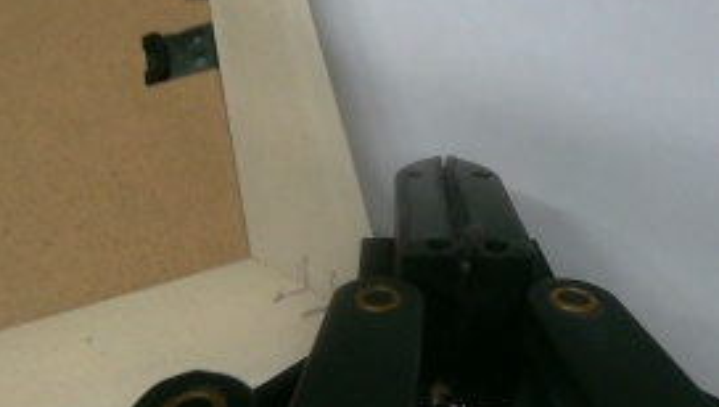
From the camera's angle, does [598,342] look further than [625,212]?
No

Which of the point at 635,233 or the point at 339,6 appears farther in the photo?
the point at 339,6

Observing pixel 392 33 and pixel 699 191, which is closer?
pixel 699 191

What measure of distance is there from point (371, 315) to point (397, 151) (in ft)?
0.225

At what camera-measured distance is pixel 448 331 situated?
79 millimetres

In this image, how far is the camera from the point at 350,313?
0.233 feet

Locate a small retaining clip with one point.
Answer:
[181,54]

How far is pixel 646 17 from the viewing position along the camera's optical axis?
0.466 ft

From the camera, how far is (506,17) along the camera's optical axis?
5.81 inches

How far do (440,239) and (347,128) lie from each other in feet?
0.199

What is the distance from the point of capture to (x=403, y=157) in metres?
0.134

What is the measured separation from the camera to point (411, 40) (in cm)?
14.8

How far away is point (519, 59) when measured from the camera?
0.464 feet

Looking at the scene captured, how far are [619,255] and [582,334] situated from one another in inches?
2.39

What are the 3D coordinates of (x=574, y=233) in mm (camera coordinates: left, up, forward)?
(-46, -6, 121)

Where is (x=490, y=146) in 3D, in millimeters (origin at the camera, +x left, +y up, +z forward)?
(-31, 13, 133)

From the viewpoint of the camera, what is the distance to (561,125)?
13.2 centimetres
